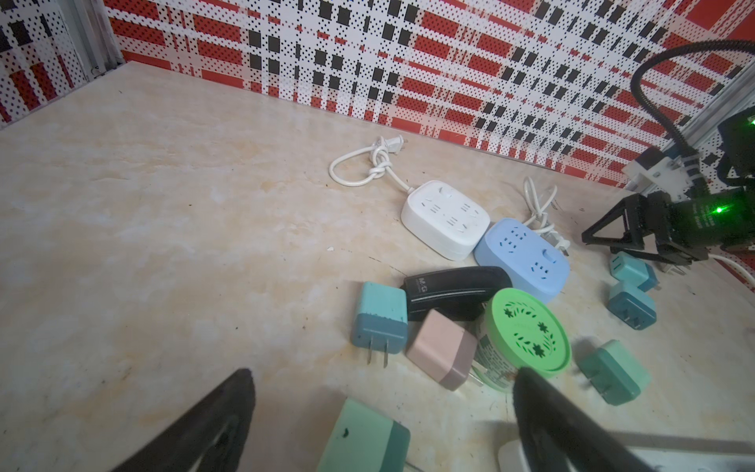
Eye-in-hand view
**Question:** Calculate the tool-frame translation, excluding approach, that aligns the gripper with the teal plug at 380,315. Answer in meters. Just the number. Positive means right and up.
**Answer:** [-0.001, -0.060]

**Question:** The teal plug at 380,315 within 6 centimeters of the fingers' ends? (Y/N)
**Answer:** N

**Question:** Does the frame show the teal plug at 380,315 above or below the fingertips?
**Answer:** above

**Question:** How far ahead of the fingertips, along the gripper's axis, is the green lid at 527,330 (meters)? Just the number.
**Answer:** 0.094

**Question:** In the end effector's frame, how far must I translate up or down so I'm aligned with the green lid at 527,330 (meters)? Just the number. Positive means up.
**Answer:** -0.072

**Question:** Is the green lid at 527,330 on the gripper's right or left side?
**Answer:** right

